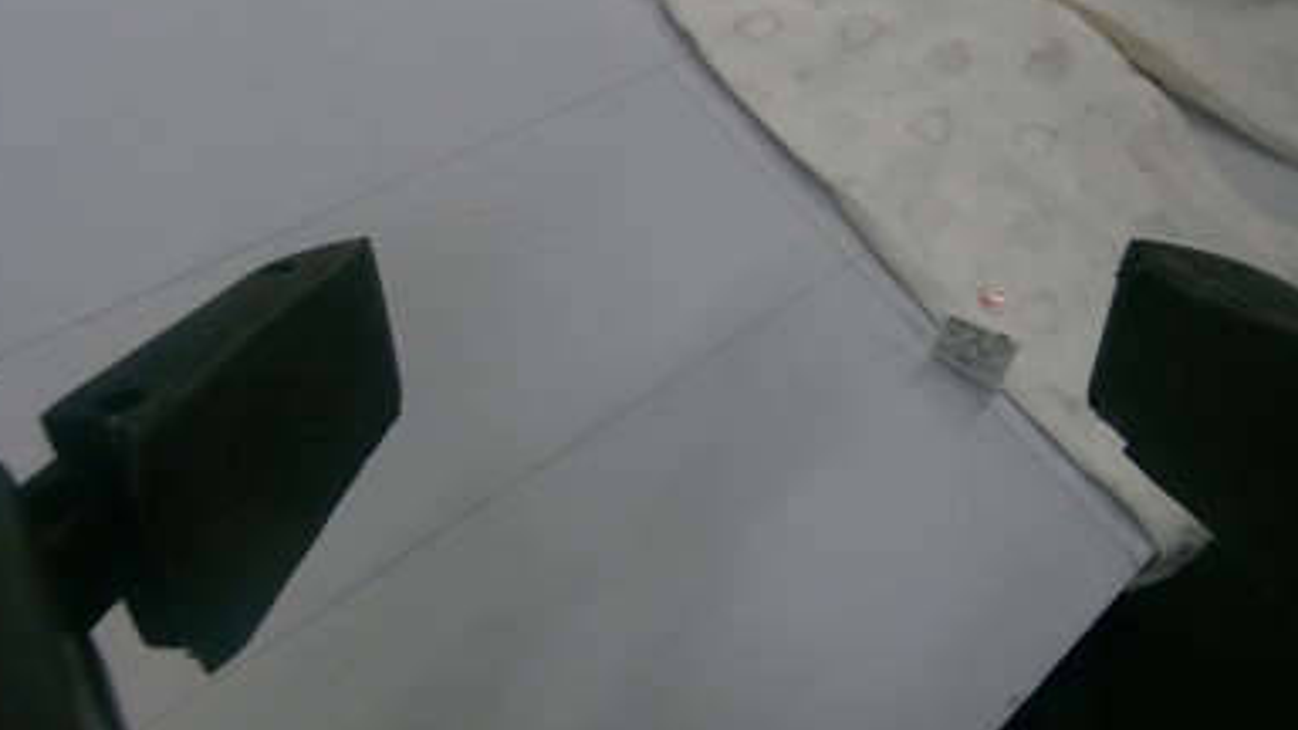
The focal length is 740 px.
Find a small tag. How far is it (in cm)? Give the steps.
Location: (975, 346)
Opposite edges: (940, 333), (1009, 367)
Apparent size = sqrt((1009 - 940)^2 + (367 - 333)^2) = 77 px
Real size ≈ 1.9 cm
Distance = focal length * real size / apparent size = 740 * 1.9 / 77 = 18.3 cm
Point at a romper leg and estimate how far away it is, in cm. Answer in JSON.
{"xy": [975, 147], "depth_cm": 23.8}
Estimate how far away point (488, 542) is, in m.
0.16
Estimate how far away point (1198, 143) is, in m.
0.26
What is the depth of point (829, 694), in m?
0.16
